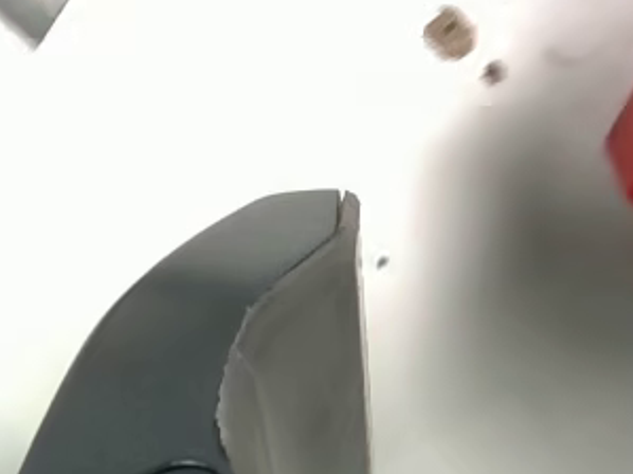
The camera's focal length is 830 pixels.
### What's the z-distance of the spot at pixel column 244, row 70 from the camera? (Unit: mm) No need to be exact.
215

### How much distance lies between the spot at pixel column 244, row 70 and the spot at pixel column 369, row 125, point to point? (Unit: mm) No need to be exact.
35

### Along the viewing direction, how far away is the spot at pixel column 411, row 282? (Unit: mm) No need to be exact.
231

